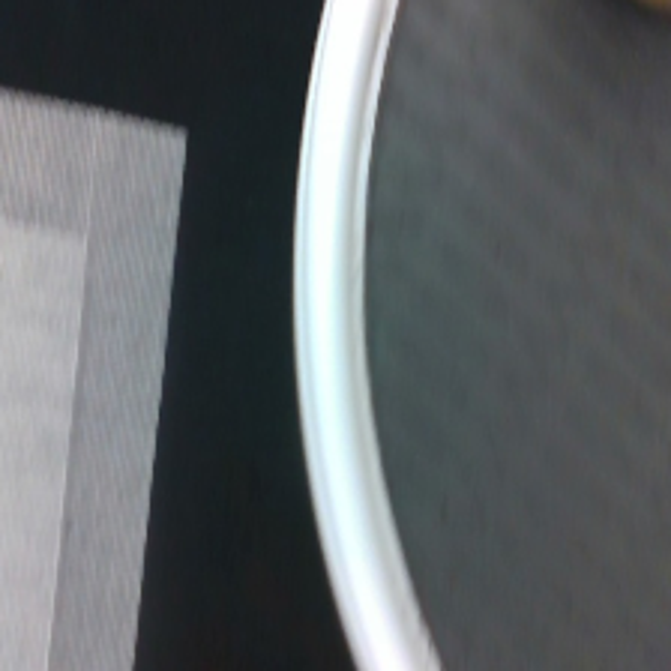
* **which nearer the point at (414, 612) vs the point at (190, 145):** the point at (414, 612)
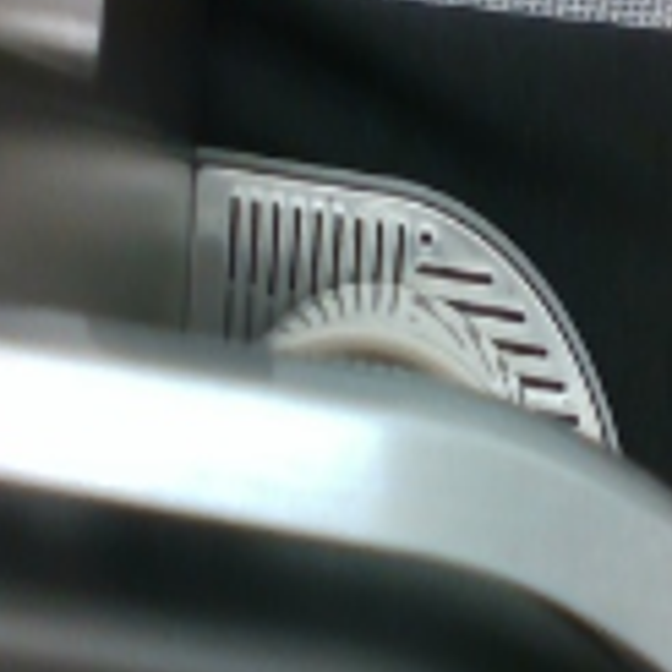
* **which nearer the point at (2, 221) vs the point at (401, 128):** the point at (2, 221)
